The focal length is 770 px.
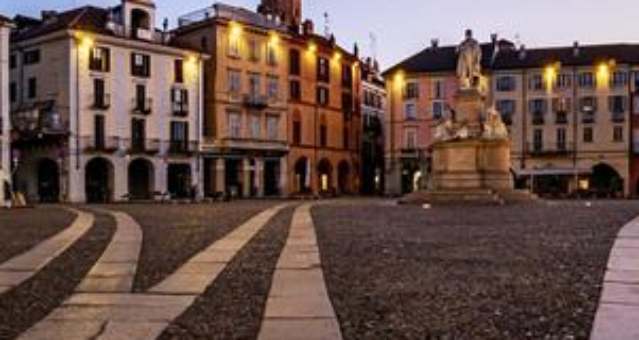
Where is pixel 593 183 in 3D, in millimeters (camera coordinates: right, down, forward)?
(23580, 1166, 65922)

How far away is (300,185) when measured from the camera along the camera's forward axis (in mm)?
66765

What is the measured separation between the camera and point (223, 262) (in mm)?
10630

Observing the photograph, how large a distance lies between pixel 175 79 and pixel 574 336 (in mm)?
52497

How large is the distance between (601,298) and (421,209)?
17565 millimetres

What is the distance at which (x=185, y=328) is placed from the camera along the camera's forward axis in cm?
656

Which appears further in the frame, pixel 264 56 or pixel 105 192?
pixel 264 56

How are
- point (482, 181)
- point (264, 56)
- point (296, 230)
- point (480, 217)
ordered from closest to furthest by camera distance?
1. point (296, 230)
2. point (480, 217)
3. point (482, 181)
4. point (264, 56)

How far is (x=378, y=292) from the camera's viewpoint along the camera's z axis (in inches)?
315

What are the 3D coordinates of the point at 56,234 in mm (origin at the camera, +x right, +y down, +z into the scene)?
(-5548, 1338, 16757)

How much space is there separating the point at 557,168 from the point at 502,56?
39.6 feet

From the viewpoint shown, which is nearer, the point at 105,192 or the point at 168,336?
the point at 168,336

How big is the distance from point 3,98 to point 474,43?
2894cm

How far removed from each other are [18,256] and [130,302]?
5.43 m

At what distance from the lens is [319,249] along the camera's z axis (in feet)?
39.3

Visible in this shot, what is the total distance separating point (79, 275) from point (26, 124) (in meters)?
43.7

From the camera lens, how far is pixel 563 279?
8.61m

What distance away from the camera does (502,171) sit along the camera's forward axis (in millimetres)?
29725

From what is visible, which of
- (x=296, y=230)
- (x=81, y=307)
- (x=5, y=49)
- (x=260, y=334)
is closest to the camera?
(x=260, y=334)

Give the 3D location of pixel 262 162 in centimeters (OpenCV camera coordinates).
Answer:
(-455, -66, 6234)

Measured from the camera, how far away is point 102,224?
2026 cm

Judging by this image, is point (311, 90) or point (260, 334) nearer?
point (260, 334)

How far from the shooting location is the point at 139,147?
53271mm
